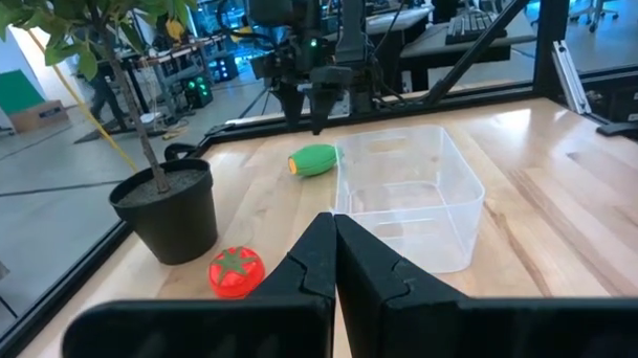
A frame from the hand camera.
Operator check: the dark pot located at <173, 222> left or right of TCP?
Left
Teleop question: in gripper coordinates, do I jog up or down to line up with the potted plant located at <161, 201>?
Down
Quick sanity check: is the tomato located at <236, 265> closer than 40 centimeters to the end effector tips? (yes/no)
Yes
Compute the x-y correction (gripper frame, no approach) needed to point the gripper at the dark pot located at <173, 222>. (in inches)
6.3 inches left, then 5.0 inches down
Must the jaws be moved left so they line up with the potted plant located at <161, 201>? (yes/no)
Yes
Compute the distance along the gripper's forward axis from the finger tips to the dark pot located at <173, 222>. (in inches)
9.5 inches
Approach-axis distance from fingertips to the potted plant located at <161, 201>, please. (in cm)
23.1 centimeters
